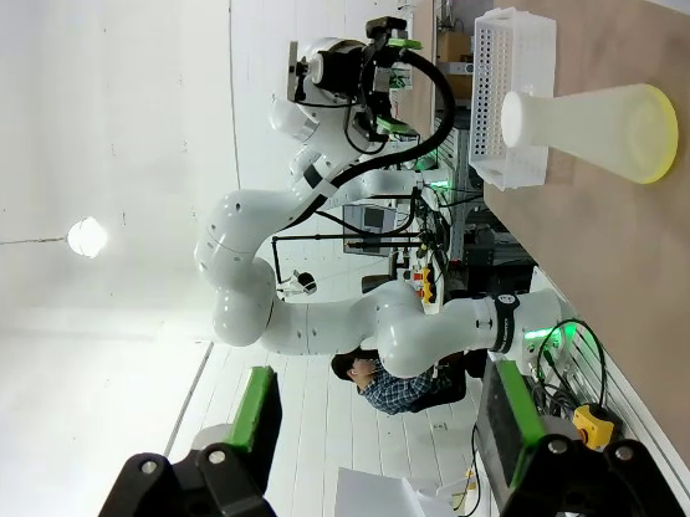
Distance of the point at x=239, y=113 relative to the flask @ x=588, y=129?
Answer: 4.46 metres
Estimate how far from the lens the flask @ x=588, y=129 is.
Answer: Roughly 0.37 metres.
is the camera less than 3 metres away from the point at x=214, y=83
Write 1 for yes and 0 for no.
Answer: 0
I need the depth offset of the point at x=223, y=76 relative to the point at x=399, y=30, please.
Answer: 3.78 metres behind.
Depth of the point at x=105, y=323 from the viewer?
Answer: I'd estimate 4.11 metres.
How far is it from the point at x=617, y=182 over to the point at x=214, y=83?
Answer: They're about 4.49 metres apart.
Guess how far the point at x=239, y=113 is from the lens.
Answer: About 4.40 metres from the camera.
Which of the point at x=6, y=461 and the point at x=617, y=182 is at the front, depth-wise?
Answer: The point at x=617, y=182 is in front.
